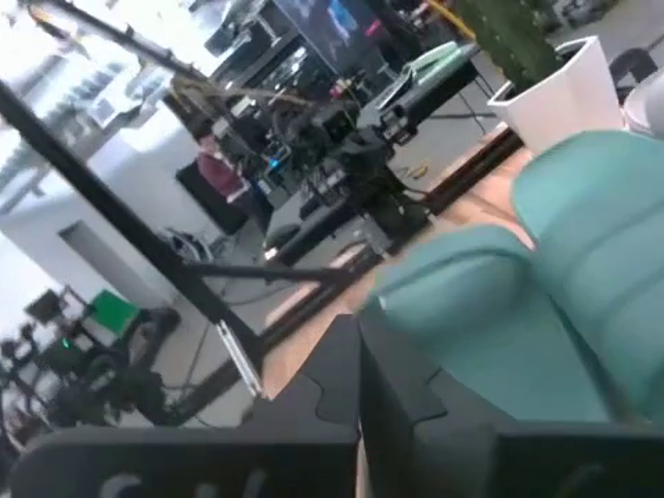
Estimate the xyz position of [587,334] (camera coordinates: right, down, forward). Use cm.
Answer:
(9.1, 3.0, 16.2)

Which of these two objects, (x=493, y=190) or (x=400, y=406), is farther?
(x=493, y=190)

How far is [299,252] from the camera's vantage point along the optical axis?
1190mm

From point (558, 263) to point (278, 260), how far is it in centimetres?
103.6

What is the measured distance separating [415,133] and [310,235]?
0.547 meters

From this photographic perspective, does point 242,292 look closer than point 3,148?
Yes

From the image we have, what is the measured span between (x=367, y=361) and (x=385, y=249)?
0.757m

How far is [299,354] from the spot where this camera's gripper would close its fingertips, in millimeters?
689

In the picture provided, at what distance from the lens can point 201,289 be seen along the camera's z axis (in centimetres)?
82.7

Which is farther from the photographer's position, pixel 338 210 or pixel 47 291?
pixel 47 291

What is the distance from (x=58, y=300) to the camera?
5615mm

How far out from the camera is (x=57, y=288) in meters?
5.639

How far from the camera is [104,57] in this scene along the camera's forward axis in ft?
16.455

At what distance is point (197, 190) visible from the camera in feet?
18.498

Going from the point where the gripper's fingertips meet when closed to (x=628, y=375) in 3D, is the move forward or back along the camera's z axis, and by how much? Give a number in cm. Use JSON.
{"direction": "forward", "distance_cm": 3.1}

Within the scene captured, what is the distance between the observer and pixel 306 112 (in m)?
0.698

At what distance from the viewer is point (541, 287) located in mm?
216

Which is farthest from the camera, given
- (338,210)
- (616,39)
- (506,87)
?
(616,39)

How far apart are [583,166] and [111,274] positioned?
22.542 ft

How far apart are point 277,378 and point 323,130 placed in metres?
0.415

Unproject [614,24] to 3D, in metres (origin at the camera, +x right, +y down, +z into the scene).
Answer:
(1.948, -1.550, 3.152)

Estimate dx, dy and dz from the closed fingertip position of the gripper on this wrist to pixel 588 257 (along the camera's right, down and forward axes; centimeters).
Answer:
(8.6, -1.6, 5.5)

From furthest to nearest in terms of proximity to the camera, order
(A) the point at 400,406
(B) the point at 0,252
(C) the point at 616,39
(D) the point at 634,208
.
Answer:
(B) the point at 0,252 > (C) the point at 616,39 > (D) the point at 634,208 > (A) the point at 400,406

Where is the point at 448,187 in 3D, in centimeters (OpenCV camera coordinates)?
(22.2, -11.7, 86.7)

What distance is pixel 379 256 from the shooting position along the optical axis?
0.846 metres

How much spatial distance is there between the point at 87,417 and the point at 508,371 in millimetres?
759

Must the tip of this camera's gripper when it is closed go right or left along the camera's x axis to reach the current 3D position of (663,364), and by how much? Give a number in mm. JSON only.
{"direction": "right", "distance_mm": 87}
